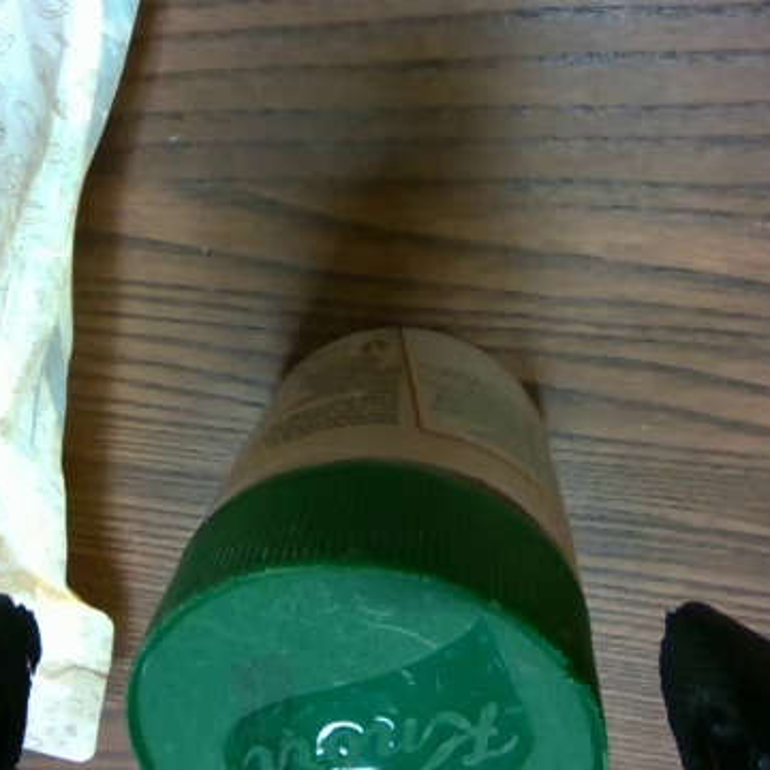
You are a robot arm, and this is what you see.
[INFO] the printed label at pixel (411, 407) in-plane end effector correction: right 1 cm; up 2 cm
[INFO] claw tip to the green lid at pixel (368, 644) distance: 1 cm
